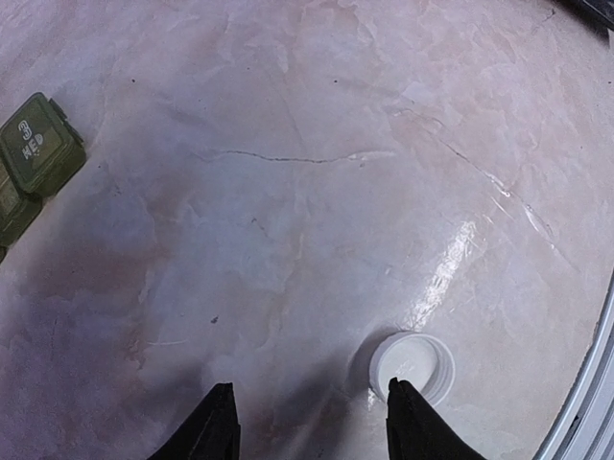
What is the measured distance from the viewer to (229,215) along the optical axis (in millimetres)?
123

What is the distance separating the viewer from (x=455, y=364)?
0.12 metres

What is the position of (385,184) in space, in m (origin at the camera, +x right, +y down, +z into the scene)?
(0.030, -0.018, 0.131)

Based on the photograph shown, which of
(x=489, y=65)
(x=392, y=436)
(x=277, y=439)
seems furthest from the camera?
(x=489, y=65)

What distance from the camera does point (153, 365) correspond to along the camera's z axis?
4.33 inches

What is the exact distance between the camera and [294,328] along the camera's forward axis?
0.12m

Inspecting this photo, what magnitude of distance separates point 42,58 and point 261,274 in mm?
174

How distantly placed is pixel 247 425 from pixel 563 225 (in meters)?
0.17

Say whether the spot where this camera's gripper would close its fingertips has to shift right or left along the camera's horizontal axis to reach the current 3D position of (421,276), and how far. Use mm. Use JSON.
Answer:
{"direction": "right", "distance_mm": 42}

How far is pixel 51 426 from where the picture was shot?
0.323 ft

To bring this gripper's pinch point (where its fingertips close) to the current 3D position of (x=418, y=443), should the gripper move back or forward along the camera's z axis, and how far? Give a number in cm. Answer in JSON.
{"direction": "back", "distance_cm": 2.9}

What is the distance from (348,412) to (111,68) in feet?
0.60

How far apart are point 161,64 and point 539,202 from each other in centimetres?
19.0

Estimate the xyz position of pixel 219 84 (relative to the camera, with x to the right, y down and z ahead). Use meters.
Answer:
(-0.038, -0.063, 0.134)

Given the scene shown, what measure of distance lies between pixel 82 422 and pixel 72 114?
0.448 ft

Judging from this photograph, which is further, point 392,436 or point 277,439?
point 277,439

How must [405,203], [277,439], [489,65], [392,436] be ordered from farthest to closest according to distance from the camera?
[489,65] → [405,203] → [277,439] → [392,436]

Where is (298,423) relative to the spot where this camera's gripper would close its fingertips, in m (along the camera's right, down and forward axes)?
(-0.005, 0.020, 0.016)

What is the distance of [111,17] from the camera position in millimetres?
139

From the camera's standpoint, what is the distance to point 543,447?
0.370ft

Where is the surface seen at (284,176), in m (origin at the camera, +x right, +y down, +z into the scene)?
(-0.009, -0.021, 0.128)

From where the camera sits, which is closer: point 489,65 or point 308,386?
point 308,386

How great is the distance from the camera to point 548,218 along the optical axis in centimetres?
13.5

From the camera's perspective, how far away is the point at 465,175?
5.31 inches

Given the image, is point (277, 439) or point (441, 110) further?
point (441, 110)

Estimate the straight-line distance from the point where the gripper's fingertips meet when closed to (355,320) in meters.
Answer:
0.04

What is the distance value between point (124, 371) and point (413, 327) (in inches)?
4.40
